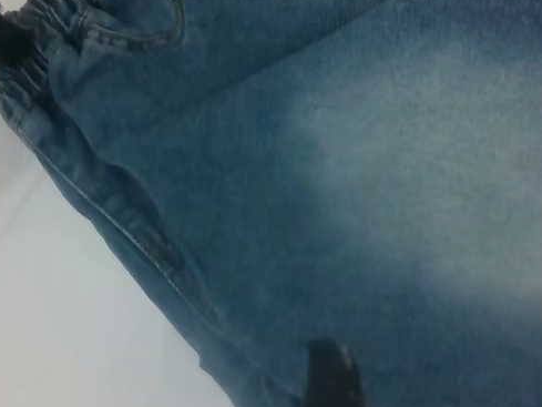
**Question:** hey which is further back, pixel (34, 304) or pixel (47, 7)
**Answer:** pixel (34, 304)

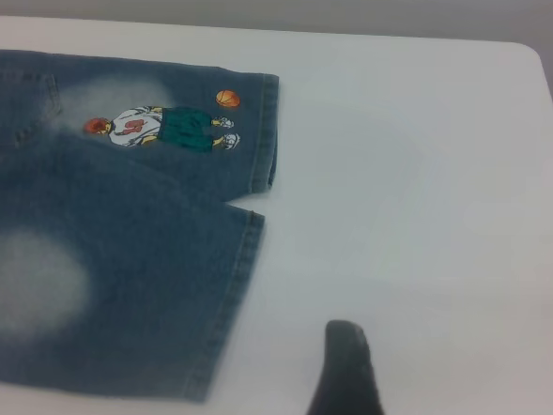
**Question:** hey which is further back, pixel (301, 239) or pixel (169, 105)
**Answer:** pixel (169, 105)

